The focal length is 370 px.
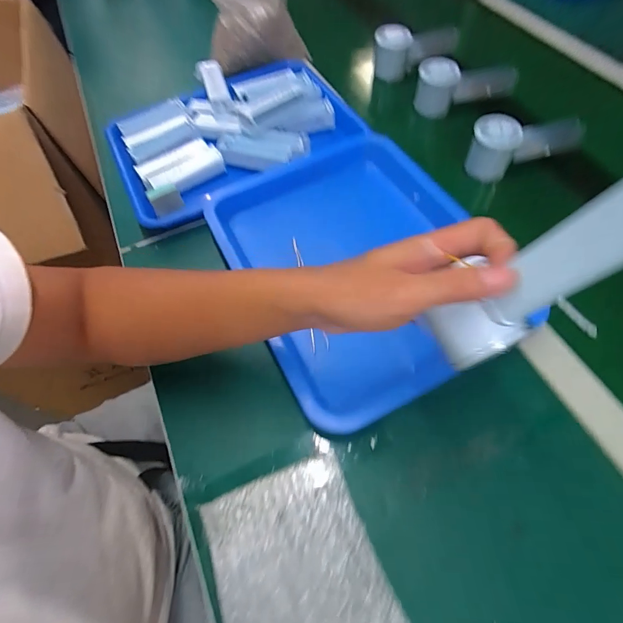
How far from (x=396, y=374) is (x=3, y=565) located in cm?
29.9

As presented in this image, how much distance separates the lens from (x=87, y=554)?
0.269 meters

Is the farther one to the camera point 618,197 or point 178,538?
point 178,538

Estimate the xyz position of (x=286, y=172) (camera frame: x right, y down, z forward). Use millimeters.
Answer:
(-32, -179, 479)

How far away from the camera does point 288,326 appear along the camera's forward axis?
0.914 ft

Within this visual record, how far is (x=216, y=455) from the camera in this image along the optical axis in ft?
1.125

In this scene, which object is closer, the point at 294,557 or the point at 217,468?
the point at 294,557

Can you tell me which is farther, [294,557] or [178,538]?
[178,538]

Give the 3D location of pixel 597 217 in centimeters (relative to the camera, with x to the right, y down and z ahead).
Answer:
(13.4, -4.4, 17.4)

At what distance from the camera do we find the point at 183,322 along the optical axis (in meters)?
0.295

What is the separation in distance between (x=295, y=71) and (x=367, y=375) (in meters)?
0.507

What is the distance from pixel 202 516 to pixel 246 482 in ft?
0.142

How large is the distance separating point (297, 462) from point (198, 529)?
0.097 m

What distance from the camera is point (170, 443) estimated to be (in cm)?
35.2

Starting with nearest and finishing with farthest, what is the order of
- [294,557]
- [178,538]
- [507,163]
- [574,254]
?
[574,254] → [294,557] → [178,538] → [507,163]

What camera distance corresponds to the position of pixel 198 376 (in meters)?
0.392

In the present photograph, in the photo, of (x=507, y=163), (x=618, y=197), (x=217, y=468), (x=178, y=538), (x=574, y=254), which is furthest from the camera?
(x=507, y=163)

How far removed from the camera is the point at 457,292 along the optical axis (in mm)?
202

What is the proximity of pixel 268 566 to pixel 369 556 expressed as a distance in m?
0.079

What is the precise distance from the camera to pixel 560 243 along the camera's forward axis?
188 millimetres

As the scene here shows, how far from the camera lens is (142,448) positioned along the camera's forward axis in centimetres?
45.9

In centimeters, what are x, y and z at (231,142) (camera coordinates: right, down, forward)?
(-11.1, -23.3, 51.2)

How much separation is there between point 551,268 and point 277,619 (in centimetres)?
30.0
